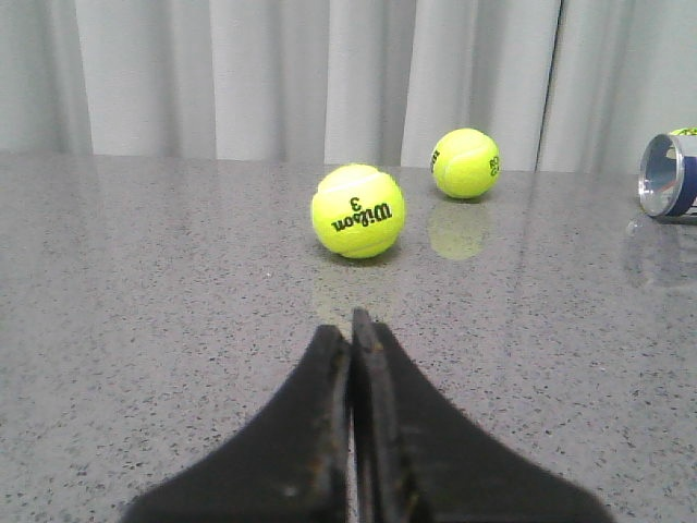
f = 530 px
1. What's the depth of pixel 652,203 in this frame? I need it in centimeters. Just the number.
49.1
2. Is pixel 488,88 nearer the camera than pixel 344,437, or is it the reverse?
pixel 344,437
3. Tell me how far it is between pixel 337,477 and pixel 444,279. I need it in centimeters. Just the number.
29.7
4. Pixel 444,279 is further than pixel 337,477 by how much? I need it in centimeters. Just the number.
29.0
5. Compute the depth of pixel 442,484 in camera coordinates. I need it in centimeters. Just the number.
6.1
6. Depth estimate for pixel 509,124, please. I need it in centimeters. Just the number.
62.7
